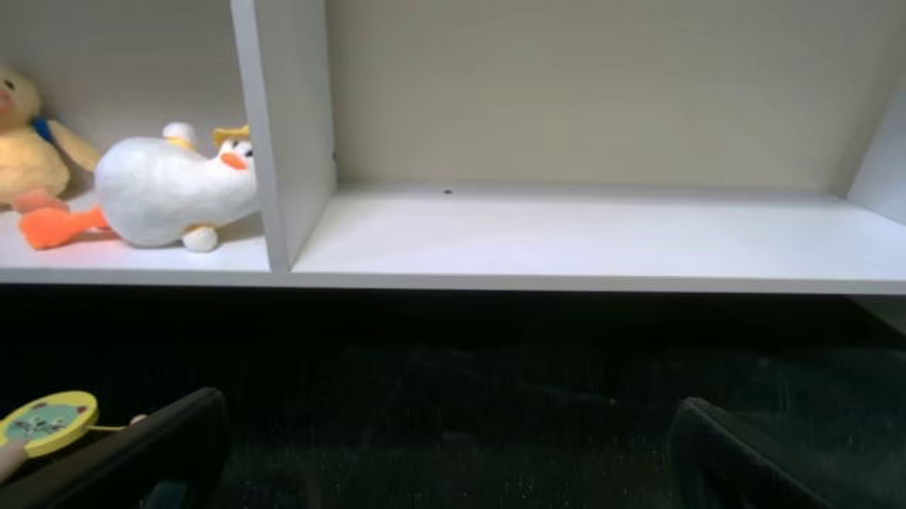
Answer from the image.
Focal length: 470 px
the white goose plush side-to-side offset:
left by 19.7 cm
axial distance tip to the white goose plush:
22.8 cm
